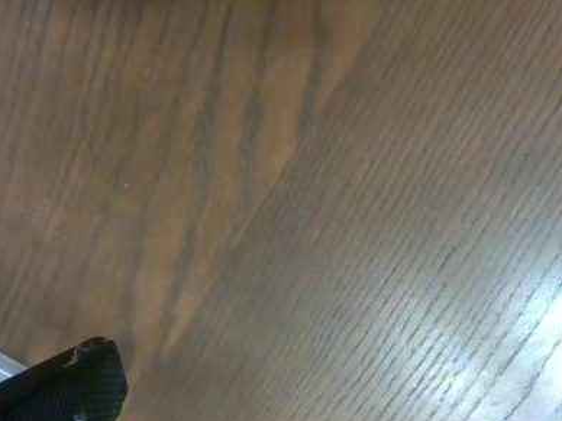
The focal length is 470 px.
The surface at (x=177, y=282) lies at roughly 24 cm from the camera.
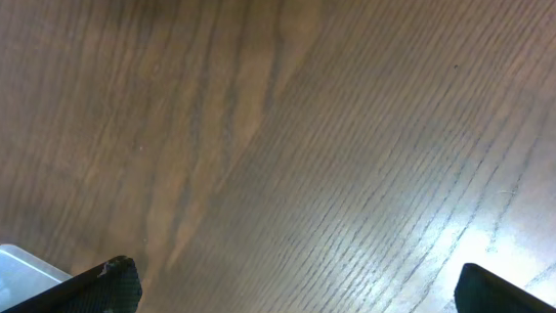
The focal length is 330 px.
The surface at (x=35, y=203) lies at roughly 25 cm from the camera.
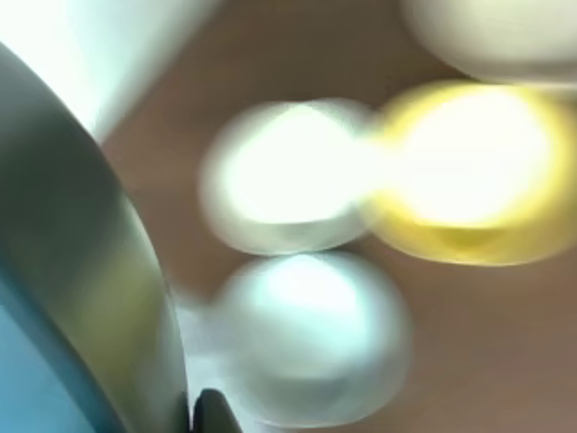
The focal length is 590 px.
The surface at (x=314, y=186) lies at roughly 49 cm from the camera.
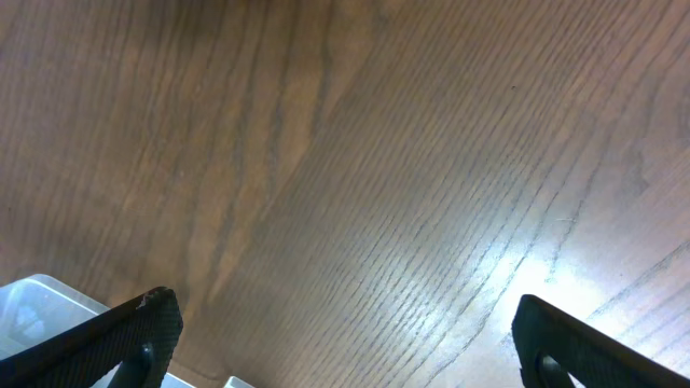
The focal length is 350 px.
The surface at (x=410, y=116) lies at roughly 20 cm from the camera.
